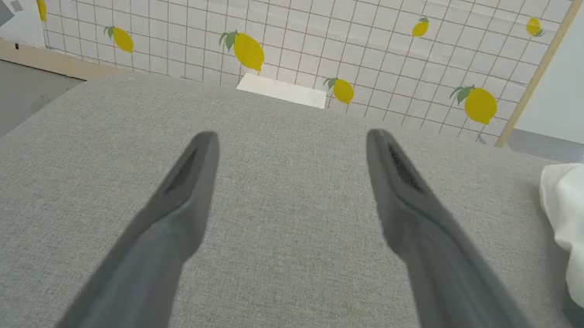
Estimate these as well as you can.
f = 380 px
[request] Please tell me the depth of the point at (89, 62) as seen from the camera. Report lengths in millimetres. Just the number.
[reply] 1014
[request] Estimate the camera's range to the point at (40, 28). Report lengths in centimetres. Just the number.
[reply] 96.7
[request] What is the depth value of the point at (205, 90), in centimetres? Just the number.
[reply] 44.6
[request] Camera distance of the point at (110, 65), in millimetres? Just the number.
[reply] 1000
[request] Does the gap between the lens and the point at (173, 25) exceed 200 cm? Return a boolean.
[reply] False
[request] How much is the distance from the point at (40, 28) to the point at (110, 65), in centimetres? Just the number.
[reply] 21.5
